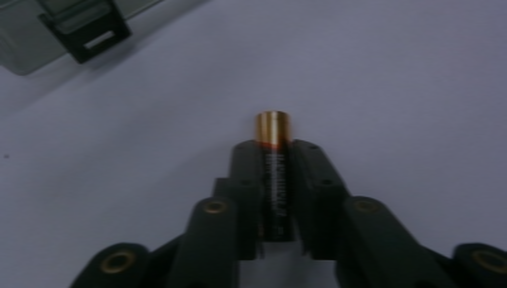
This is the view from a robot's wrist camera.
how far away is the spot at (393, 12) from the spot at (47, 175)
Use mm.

185

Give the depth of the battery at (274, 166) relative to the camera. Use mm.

95

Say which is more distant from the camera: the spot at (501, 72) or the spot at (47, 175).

spot at (501, 72)

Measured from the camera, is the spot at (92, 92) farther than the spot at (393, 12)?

No.

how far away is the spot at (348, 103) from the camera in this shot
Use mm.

131

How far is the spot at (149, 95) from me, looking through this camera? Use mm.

124

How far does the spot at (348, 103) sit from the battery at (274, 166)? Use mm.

59

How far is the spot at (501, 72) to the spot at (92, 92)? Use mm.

202

